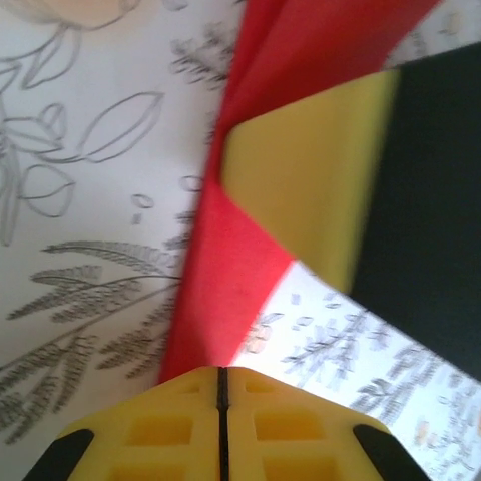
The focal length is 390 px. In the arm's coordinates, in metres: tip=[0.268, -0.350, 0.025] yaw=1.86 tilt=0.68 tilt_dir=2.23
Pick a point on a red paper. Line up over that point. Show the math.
Red paper: pixel (222, 272)
Going straight down, the gripper lands at: (201, 367)
Gap right in the image ≈ 0.006 m
Gap up in the image ≈ 0.025 m
Image right, in the arm's axes = (cos(yaw), sin(yaw)) = (cos(1.86), sin(1.86)) = (-0.285, 0.958)
Image up, in the arm's axes = (-sin(yaw), cos(yaw)) = (-0.958, -0.285)
Move = gap right × image right + gap up × image up = 0.006 × (-0.285, 0.958) + 0.025 × (-0.958, -0.285) = (-0.026, -0.001) m
Target = tip + move = (0.268, -0.350) + (-0.026, -0.001) = (0.242, -0.351) m
Length of the move = √((-0.026)² + (-0.001)²) = 0.026 m
Lined up before moving (within 0.02 m)? 0.026 ≥ 0.02, so no
